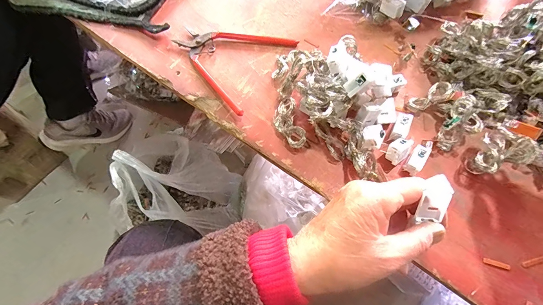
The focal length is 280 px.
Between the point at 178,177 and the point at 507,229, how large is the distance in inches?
19.64

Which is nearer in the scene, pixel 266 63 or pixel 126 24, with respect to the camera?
pixel 266 63

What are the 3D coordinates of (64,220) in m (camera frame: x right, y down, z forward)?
(-0.632, 0.207, 0.862)

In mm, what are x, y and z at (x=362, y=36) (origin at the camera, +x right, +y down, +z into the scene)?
(118, -150, 365)

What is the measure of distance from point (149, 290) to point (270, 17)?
0.351 m

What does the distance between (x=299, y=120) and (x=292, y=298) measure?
180 mm

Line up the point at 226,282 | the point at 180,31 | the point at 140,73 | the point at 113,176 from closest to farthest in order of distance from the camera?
the point at 226,282 → the point at 180,31 → the point at 113,176 → the point at 140,73

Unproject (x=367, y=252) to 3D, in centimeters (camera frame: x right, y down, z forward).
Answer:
(6.6, 6.9, 19.5)

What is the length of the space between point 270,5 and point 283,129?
0.692 feet

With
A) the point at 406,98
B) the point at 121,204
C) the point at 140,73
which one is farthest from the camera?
the point at 140,73

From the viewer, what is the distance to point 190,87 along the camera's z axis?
0.340m

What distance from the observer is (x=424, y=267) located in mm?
249

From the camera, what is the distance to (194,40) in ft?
1.181

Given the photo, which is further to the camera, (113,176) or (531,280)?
(113,176)

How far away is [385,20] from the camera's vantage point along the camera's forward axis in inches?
14.40

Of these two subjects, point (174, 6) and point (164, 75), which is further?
point (174, 6)

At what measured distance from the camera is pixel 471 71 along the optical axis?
0.309m

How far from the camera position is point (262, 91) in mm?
330

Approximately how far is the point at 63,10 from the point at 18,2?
0.467 feet

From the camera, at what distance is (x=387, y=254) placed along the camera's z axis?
19.6 cm

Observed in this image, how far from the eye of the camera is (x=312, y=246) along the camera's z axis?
0.680ft

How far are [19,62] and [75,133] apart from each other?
266mm

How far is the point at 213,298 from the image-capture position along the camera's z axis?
0.675 feet
